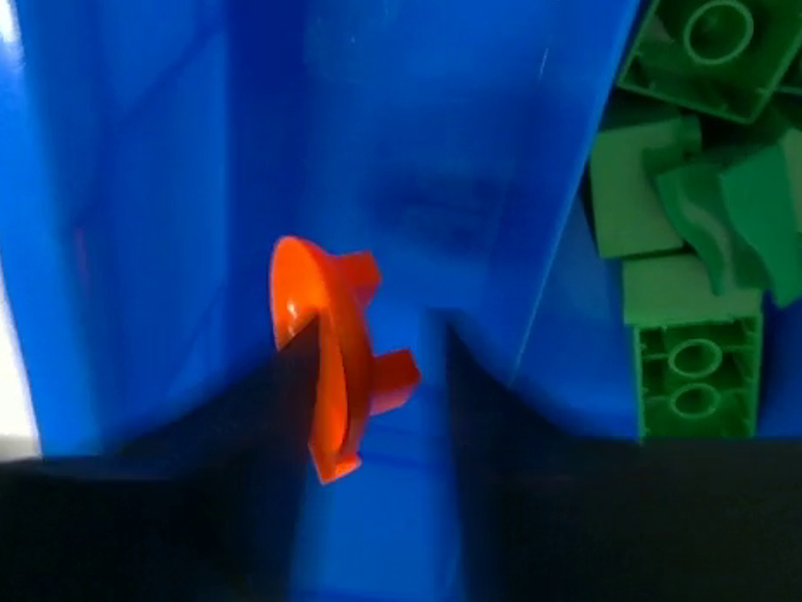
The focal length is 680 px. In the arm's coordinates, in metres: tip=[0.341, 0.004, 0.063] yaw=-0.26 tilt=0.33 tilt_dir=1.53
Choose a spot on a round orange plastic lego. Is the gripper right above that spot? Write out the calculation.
Round orange plastic lego: pixel (315, 284)
Going straight down, the gripper lands at: (380, 323)
Offset right in the image ~ -0.013 m
Offset up in the image ~ 0.013 m
Image right, in the arm's axes = (cos(yaw), sin(yaw)) = (cos(-0.26), sin(-0.26)) = (0.966, -0.257)
Image up, in the arm's axes = (-sin(yaw), cos(yaw)) = (0.257, 0.966)
Move = offset right * image right + offset up * image up = -0.013 * (0.966, -0.257) + 0.013 * (0.257, 0.966) = (-0.009, 0.016) m
New position = tip + move = (0.341, 0.004) + (-0.009, 0.016) = (0.332, 0.020) m
Distance to move = sqrt((-0.009)**2 + 0.016**2) = 0.018 m
Lined up (within 0.02 m)? 0.018 < 0.02, so yes
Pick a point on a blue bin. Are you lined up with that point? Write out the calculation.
Blue bin: pixel (235, 38)
Going straight down, the gripper lands at: (380, 323)
Offset right in the image ~ -0.041 m
Offset up in the image ~ 0.048 m
Image right, in the arm's axes = (cos(yaw), sin(yaw)) = (cos(-0.26), sin(-0.26)) = (0.966, -0.257)
Image up, in the arm's axes = (-sin(yaw), cos(yaw)) = (0.257, 0.966)
Move = offset right * image right + offset up * image up = -0.041 * (0.966, -0.257) + 0.048 * (0.257, 0.966) = (-0.027, 0.057) m
New position = tip + move = (0.341, 0.004) + (-0.027, 0.057) = (0.314, 0.061) m
Distance to move = sqrt((-0.027)**2 + 0.057**2) = 0.063 m
Lined up (within 0.02 m)? 0.063 >= 0.02, so no
